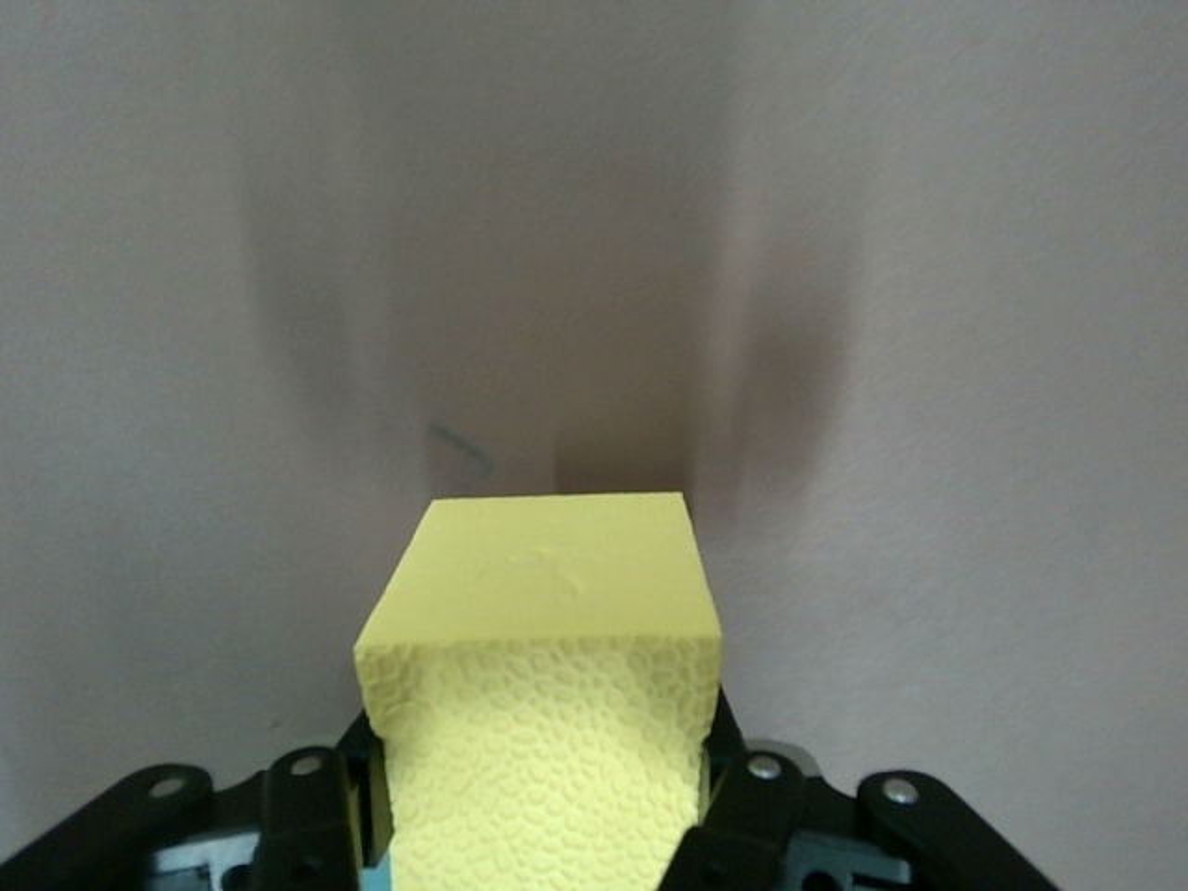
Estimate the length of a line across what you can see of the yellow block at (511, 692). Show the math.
True size: about 5.8 cm
Opposite edges: (362, 692), (715, 692)
Size in pixels = 715 - 362 = 353 px
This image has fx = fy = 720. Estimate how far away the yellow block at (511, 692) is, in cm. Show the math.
Distance = focal length * true size / size in pixels = 720 * 5.8 / 353 = 11.8 cm
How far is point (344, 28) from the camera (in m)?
0.17
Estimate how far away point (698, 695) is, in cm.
11.7
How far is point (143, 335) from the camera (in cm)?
19.8
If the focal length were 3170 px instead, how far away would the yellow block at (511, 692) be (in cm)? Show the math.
Distance = focal length * true size / size in pixels = 3170 * 5.8 / 353 = 52.1 cm
